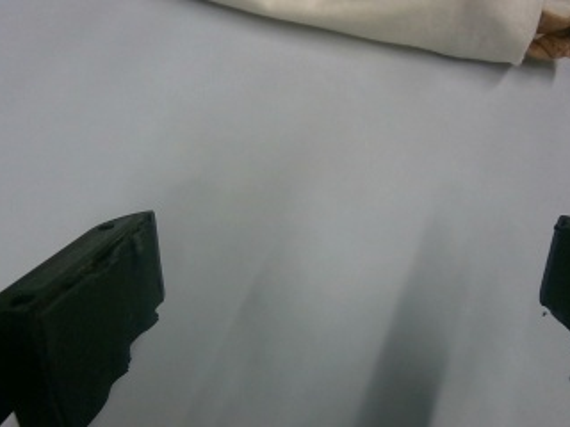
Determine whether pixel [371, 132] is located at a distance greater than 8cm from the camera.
yes
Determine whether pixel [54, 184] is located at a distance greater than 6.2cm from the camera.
yes
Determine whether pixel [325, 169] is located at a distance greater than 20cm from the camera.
no
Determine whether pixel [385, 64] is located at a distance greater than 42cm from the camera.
no
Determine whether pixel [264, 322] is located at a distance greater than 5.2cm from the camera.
yes
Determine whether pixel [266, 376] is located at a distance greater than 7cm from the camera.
yes
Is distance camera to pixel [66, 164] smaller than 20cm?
yes
